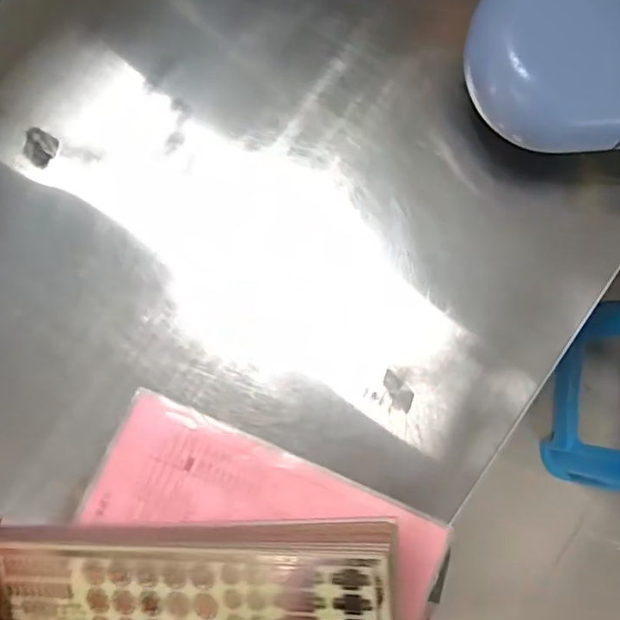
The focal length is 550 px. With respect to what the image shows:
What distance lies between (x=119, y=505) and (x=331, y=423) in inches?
7.54

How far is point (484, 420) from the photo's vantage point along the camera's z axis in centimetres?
47.8

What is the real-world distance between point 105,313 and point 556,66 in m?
0.436

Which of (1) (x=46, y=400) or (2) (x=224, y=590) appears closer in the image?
(2) (x=224, y=590)

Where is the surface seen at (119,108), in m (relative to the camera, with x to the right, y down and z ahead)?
(-0.162, -0.176, 0.552)

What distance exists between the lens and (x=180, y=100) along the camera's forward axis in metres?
0.550

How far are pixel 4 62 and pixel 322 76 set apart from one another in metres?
0.281

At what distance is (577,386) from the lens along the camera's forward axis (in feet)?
3.191

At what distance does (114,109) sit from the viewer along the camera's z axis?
55.3 cm

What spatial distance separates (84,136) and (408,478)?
1.384 feet

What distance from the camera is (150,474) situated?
1.656 ft

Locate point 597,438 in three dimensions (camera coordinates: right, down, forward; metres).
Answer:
(0.592, 0.267, 1.034)

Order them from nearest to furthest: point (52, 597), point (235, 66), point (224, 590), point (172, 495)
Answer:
point (224, 590)
point (52, 597)
point (172, 495)
point (235, 66)

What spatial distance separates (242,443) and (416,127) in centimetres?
33.4

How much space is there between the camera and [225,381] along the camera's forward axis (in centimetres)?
51.1

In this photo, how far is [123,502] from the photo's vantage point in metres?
0.502

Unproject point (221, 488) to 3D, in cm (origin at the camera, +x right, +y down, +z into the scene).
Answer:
(-7.3, 15.8, 49.6)

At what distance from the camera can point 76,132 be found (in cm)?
55.5

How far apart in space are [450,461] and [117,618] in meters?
0.278

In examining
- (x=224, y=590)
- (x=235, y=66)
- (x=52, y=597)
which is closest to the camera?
(x=224, y=590)

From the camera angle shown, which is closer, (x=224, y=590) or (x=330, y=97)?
(x=224, y=590)

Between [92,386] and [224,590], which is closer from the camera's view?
[224,590]

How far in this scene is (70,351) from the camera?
535 mm
